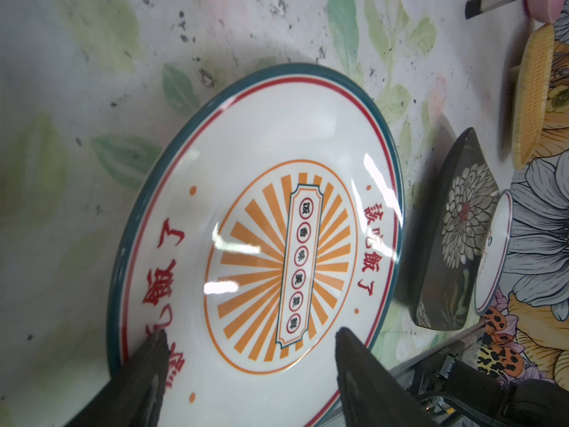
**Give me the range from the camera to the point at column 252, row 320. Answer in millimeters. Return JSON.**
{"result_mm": 137}

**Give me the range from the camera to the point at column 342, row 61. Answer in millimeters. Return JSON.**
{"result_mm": 161}

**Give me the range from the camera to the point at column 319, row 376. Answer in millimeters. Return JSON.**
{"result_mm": 183}

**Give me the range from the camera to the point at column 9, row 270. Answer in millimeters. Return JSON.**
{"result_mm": 68}

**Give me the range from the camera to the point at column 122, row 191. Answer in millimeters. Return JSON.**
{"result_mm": 87}

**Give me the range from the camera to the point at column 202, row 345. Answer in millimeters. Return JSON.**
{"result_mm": 115}

